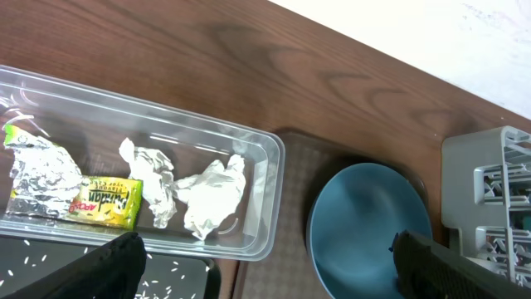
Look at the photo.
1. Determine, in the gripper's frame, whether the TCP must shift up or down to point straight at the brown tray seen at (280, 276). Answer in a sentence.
In the gripper's own frame, the vertical direction toward the brown tray seen at (280, 276) is down.
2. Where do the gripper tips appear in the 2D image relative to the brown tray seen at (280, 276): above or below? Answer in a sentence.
In the 2D image, the gripper tips are above the brown tray seen at (280, 276).
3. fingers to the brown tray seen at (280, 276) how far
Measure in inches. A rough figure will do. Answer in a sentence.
The brown tray seen at (280, 276) is located 12 in from the end effector's fingertips.
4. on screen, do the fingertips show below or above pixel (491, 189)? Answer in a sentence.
In the photo, the fingertips are below pixel (491, 189).
